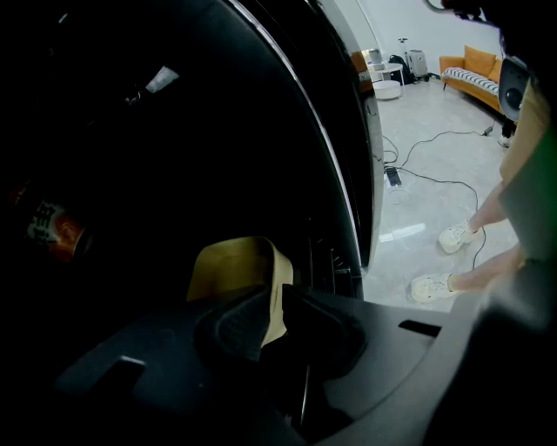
1. Distance of the spot at (394, 257) from the lens?
[A] 36 centimetres [B] 71 centimetres [C] 18 centimetres [D] 9 centimetres
B
2. Check: the spot at (387, 172) nearer than 40 centimetres to camera?
[A] No [B] Yes
A
3. From this vantage point, how far off is the spot at (385, 206)?
[A] 174 centimetres [B] 90 centimetres [C] 336 centimetres
B
